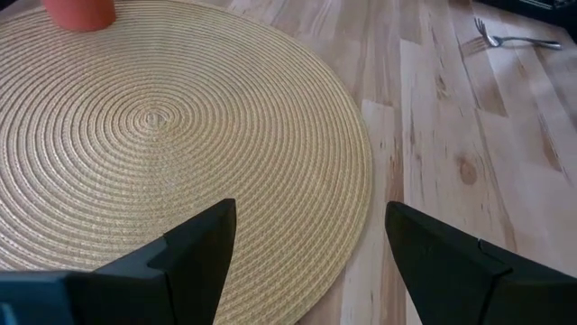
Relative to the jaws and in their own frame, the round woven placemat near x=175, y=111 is 11.1 centimetres to the left, 1.3 centimetres up and 15.8 centimetres forward.
